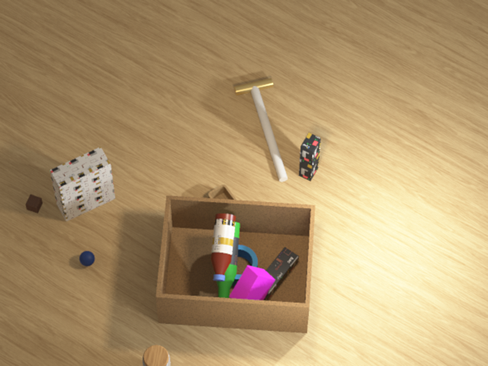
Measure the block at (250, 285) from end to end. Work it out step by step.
Physical size: about 8.3 cm
Endpoints: (239, 279), (266, 294)
Size in pixels = sqrt((266 - 239)^2 + (294 - 279)^2) = 31 px
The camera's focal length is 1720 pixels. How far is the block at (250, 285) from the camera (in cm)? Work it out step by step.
Distance = focal length * physical size / size in pixels = 1720 * 8.3 / 31 = 460.5 cm
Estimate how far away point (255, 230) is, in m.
4.728
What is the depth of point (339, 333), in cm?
460.1
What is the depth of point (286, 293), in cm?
465.2
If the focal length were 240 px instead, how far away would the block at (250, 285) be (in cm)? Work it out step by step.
Distance = focal length * physical size / size in pixels = 240 * 8.3 / 31 = 64.3 cm
